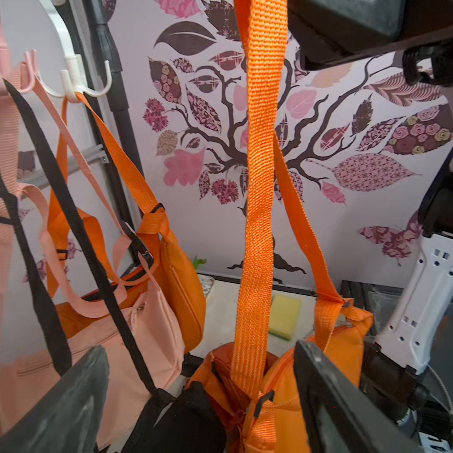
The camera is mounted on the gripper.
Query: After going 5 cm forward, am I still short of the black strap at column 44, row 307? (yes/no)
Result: yes
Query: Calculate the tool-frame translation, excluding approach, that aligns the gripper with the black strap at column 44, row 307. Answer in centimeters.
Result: 14.0 cm left, 8.6 cm down
